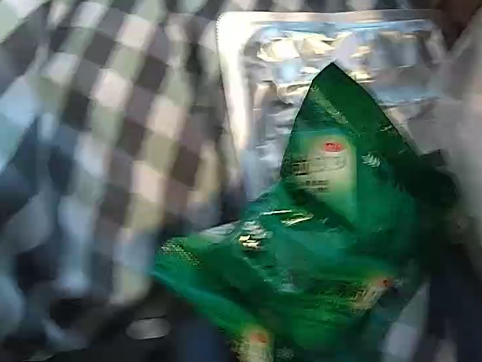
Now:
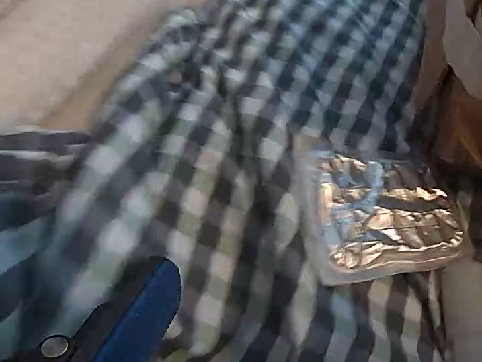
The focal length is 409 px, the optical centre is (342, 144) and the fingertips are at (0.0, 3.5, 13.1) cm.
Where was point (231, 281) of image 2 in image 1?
[162, 205]
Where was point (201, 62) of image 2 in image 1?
out of view
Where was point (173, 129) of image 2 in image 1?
out of view
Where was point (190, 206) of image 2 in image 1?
[104, 97]
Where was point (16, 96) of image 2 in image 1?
out of view
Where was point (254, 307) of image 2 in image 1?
[194, 235]
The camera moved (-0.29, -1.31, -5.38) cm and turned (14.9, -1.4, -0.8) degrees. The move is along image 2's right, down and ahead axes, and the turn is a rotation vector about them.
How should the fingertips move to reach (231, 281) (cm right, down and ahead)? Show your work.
Same point in image 1: (162, 205)
Lens distortion: large, but it mostly cancels out here
Corrected for the turn = (162, 205) rotated by (-14.9, 1.4, 0.8) degrees = (159, 317)
Shift in x = 159 - 231 = -72 px
Pixels from centre = 159 - 342 = -183 px
Depth = (focal length * move right - pixels from centre * move ahead) / shift = (409 * (-0.29) - (-183) * (-5.38)) / (-72) = (-118.61 - 984.54) / (-72) = -1103.15 / (-72) = 15.3 cm
Right of the camera ≈ -4.4 cm
Down from the camera ≈ 5.5 cm
Offset = (right, down, depth) - fingertips = (-4.4, 5.5, 15.3) - (0.0, 3.5, 13.1) = (-4.4, 2.0, 2.2) cm
If I closed now, would that point be between the fingertips? no
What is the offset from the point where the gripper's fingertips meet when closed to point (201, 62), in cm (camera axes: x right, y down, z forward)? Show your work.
Same point in image 1: out of view, so can't triangulate
Estimated depth ≈ 21.3 cm
Right of the camera ≈ -7.8 cm
Down from the camera ≈ -4.5 cm
Offset = (right, down, depth) - fingertips = (-7.8, -4.5, 21.3) - (0.0, 3.5, 13.1) = (-7.8, -8.0, 8.2) cm
If I closed now, would that point be between the fingertips? no
